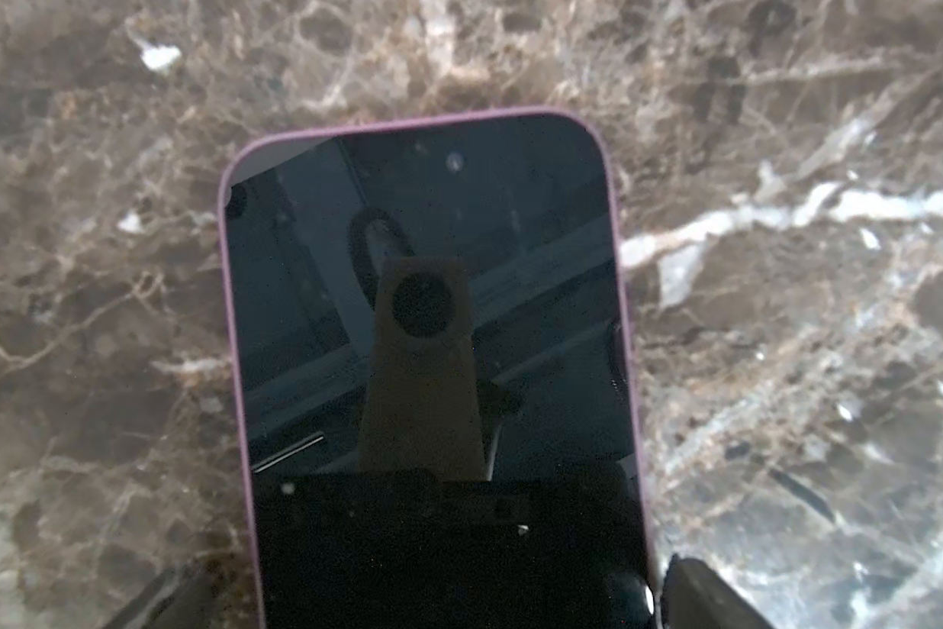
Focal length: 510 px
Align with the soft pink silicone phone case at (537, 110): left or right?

right

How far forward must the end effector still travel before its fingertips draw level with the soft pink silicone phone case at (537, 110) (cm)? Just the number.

5

